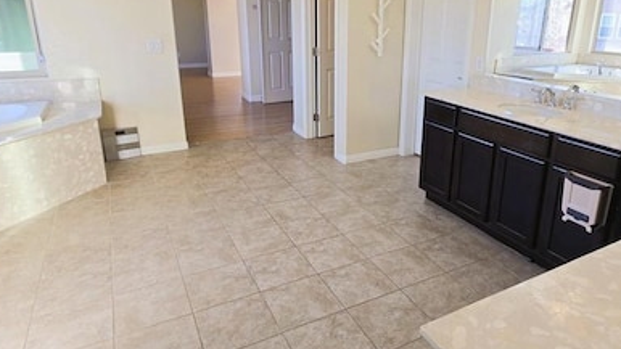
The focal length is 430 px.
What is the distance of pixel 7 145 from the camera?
3214 mm

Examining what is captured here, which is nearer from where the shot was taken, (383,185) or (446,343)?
(446,343)

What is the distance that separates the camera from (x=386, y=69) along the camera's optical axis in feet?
13.7

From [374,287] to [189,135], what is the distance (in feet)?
11.6

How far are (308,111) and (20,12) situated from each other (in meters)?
2.79

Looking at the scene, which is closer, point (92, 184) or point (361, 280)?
point (361, 280)

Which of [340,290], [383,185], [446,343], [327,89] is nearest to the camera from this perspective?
[446,343]

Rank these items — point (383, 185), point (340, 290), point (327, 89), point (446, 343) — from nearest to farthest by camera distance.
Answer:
point (446, 343), point (340, 290), point (383, 185), point (327, 89)

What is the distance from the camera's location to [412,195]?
3544mm

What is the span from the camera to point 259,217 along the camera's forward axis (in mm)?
3272

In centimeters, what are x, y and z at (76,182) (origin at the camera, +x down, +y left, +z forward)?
(5, 184, 373)

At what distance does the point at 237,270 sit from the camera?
2650 millimetres

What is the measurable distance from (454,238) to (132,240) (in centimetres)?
213

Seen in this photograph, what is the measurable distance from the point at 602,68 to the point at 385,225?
5.75 feet

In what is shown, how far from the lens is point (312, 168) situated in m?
4.20

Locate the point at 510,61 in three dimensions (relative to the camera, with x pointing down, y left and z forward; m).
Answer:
(-0.86, -1.54, 3.09)

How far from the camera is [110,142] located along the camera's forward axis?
14.7 ft

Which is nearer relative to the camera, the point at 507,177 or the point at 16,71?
the point at 507,177

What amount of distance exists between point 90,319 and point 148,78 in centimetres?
277

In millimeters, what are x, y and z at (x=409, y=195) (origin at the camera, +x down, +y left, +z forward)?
(170, -838, 3547)

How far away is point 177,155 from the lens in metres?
4.63

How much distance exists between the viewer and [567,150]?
84.0 inches

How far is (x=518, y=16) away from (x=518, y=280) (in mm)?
1878
